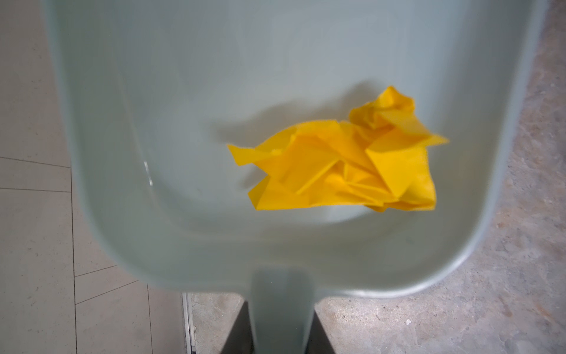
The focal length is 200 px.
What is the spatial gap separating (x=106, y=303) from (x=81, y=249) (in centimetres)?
9.2

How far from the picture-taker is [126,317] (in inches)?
13.66

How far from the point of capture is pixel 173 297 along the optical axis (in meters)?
0.440

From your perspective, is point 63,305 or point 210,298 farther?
point 210,298

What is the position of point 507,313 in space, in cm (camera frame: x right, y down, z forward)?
(35.8, 18.0, 30.3)

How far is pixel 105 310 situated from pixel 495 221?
0.641 m

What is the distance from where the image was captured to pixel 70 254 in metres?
0.290

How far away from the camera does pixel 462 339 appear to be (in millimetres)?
312

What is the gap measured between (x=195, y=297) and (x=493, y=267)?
534 mm

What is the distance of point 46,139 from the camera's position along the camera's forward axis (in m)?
0.278

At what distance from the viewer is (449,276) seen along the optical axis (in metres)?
0.322

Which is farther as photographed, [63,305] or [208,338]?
[208,338]

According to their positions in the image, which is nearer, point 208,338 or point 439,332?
point 439,332

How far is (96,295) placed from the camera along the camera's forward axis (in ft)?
1.019

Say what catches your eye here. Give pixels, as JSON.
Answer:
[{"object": "dustpan", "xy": [214, 91]}]

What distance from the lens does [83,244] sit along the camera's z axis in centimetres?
30.8

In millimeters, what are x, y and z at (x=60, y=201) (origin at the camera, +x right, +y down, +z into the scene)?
(-311, 18, 286)

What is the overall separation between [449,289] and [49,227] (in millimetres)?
608
